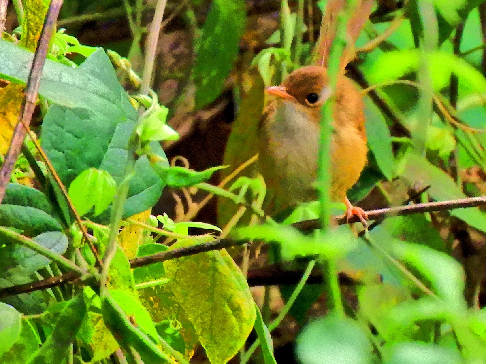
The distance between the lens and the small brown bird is 448 mm.
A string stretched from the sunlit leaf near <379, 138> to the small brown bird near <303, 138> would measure 59 mm.
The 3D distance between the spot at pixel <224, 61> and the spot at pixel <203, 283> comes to 166 mm.
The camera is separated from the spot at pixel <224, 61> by 427 mm.
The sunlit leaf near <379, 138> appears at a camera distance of 398 mm.
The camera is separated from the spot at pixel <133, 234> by 310 mm.
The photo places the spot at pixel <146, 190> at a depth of 279 mm.
